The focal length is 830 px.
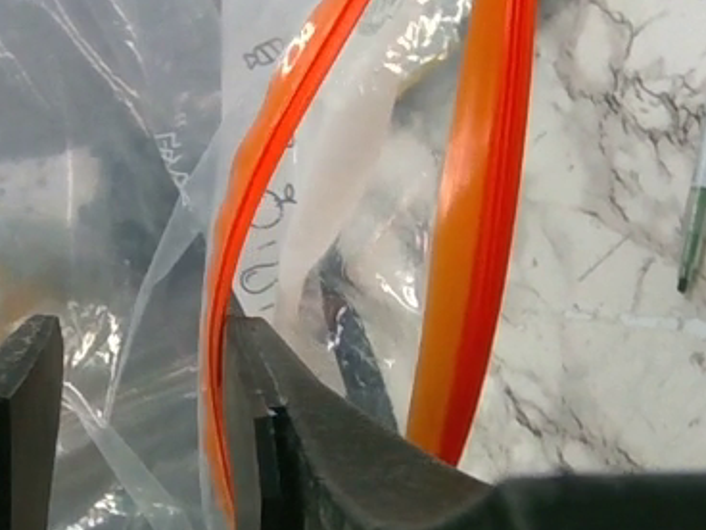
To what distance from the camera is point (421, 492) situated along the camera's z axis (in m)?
0.07

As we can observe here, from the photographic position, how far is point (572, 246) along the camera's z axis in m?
0.43

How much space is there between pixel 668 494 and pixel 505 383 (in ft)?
1.30

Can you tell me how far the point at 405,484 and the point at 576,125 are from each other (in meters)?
0.40

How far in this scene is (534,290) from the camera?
43.2 centimetres

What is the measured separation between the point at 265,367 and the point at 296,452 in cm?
2.7

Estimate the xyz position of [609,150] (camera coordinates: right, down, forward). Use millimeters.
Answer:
(120, -56, 430)

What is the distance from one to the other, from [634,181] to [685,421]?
0.11 meters

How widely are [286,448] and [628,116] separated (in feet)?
1.24

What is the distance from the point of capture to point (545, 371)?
0.41 meters

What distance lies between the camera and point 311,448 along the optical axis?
8.6 cm

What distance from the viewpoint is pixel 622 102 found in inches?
17.07

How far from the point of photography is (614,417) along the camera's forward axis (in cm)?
38.2

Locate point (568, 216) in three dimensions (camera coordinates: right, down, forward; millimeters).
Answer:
(102, -25, 434)

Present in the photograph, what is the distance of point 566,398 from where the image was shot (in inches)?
15.80

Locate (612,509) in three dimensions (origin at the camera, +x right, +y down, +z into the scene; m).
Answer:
(0.010, 0.010, 0.036)

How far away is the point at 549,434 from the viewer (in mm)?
401
